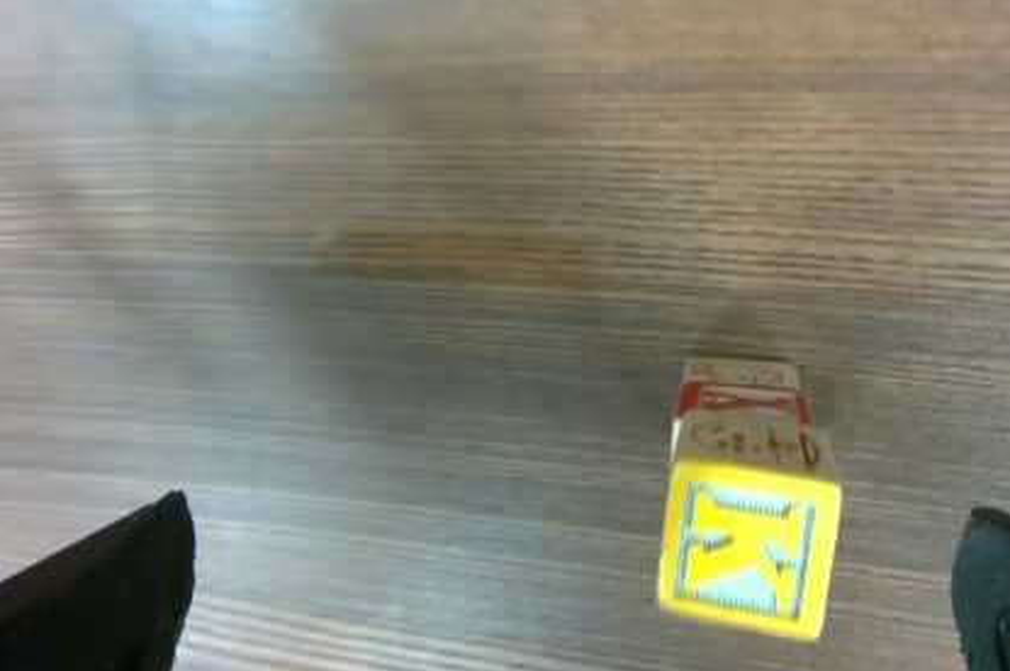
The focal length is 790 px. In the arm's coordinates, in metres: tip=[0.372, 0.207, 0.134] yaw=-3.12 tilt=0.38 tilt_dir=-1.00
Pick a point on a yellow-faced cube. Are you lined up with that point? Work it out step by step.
Yellow-faced cube: pixel (753, 521)
Where the gripper would land: (672, 325)
Gap right in the image ≈ 0.023 m
Gap up in the image ≈ -0.016 m
Image right, in the arm's axes = (cos(yaw), sin(yaw)) = (cos(-3.12), sin(-3.12)) = (-1.000, -0.022)
Image up, in the arm's axes = (-sin(yaw), cos(yaw)) = (0.022, -1.000)
Move = gap right × image right + gap up × image up = 0.023 × (-1.000, -0.022) + (-0.016) × (0.022, -1.000) = (-0.023, 0.015) m
New position = tip + move = (0.372, 0.207) + (-0.023, 0.015) = (0.349, 0.222) m
Distance to move = √((-0.023)² + 0.015²) = 0.027 m
Lined up (within 0.02 m)? 0.027 ≥ 0.02, so no
